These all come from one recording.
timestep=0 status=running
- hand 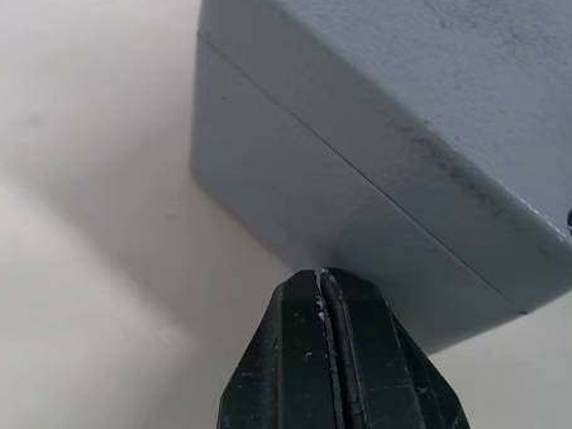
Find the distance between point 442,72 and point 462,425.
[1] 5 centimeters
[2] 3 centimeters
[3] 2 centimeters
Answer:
[1] 5 centimeters
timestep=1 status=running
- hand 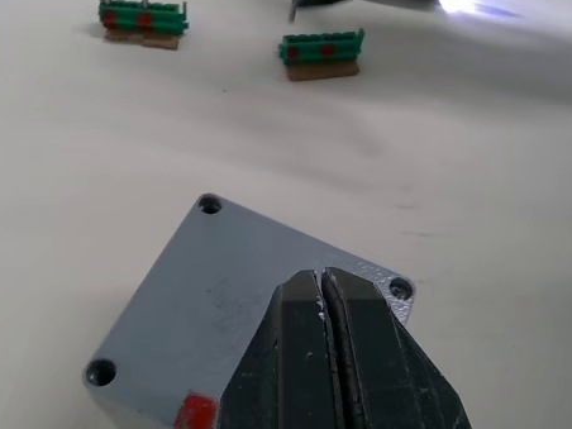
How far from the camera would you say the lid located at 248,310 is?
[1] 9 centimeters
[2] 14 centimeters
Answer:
[2] 14 centimeters
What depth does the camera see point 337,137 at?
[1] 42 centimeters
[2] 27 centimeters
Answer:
[2] 27 centimeters
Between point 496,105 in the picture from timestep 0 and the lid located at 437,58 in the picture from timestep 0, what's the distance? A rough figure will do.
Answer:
1 centimeter
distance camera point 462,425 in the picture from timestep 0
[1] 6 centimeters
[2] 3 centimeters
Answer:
[1] 6 centimeters
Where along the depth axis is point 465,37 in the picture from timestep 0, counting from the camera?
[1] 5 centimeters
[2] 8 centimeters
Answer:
[2] 8 centimeters
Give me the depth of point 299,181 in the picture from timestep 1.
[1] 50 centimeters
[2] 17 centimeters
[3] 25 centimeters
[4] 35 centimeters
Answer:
[3] 25 centimeters
